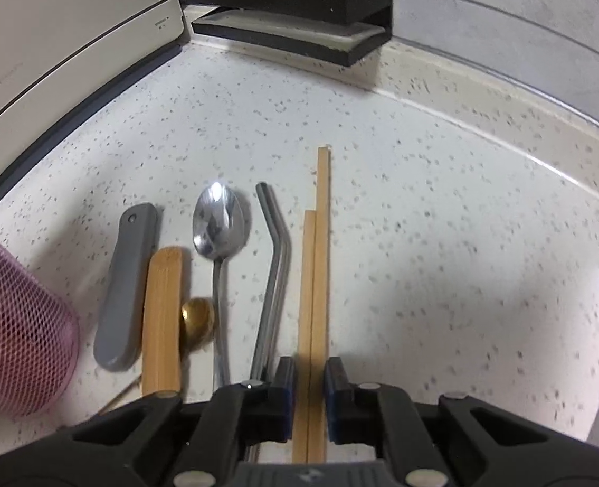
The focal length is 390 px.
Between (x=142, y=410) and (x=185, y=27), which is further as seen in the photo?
(x=185, y=27)

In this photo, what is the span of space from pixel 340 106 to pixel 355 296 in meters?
0.150

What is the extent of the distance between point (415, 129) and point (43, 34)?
0.306 m

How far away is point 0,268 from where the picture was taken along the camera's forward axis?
0.143m

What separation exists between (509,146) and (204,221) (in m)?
0.198

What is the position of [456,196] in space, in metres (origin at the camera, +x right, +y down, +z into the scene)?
(0.090, -0.028, 0.214)

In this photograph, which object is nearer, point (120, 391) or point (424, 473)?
point (424, 473)

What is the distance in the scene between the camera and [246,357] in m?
0.175

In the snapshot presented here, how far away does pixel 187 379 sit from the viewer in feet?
0.563

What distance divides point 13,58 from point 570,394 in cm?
43.2

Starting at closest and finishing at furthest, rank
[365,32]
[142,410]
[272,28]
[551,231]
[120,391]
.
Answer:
[142,410] → [120,391] → [551,231] → [365,32] → [272,28]

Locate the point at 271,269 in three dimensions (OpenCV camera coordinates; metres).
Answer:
(-0.014, 0.013, 0.195)

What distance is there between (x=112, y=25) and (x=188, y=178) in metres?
0.194

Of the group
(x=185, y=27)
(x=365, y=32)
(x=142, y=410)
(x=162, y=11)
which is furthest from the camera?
(x=185, y=27)

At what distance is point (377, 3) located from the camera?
0.705 feet

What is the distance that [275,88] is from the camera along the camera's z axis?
297mm

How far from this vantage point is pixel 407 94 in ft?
0.865

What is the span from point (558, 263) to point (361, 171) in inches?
4.98

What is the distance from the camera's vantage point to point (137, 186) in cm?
25.3

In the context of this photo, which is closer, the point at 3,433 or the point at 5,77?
the point at 3,433

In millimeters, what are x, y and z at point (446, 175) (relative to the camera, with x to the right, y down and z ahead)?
(88, -42, 224)

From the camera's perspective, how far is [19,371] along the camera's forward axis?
146 mm

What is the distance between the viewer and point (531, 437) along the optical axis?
0.207 feet
